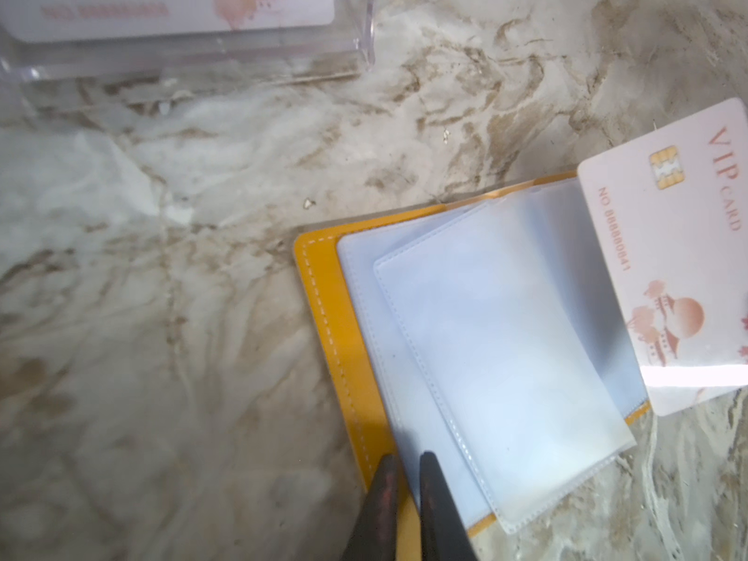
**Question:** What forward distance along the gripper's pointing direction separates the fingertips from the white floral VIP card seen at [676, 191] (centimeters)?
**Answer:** 4.5

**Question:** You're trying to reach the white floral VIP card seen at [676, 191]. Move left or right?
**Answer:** right

